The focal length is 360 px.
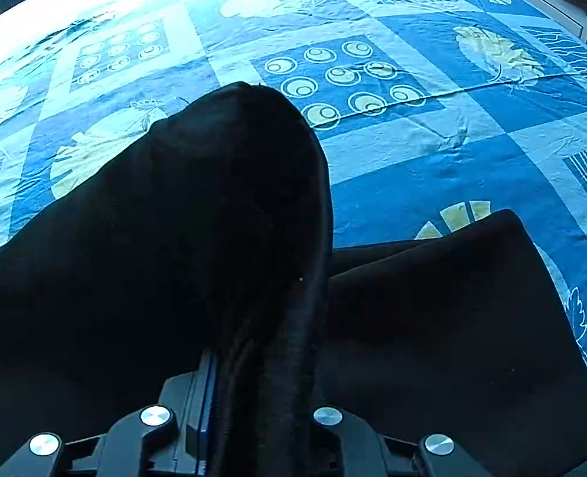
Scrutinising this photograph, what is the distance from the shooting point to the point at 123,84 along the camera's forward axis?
36.3 centimetres

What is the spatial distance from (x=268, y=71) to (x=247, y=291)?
0.981 feet

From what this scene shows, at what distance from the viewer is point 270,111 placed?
11.8 cm

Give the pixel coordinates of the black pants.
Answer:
[149, 277]

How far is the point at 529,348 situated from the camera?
0.154 m

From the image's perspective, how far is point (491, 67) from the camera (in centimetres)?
34.9

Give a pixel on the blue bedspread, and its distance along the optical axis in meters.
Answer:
[420,123], 0.289 meters

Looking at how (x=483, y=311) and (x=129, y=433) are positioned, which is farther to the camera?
(x=483, y=311)

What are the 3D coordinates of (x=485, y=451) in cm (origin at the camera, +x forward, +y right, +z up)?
(13.5, 9.6, -9.9)

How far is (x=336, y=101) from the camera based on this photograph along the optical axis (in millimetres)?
309

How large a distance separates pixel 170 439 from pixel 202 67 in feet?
1.255

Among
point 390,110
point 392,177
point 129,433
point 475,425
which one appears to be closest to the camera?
point 129,433

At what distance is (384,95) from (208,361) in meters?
0.294

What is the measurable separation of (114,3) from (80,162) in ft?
1.756

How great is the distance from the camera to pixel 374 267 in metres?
0.179

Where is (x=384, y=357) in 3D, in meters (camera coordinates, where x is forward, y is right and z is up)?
(0.161, 0.044, -0.055)

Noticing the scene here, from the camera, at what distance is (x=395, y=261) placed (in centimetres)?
17.9

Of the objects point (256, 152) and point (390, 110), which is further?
point (390, 110)

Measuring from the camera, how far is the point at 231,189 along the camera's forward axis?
0.371 feet
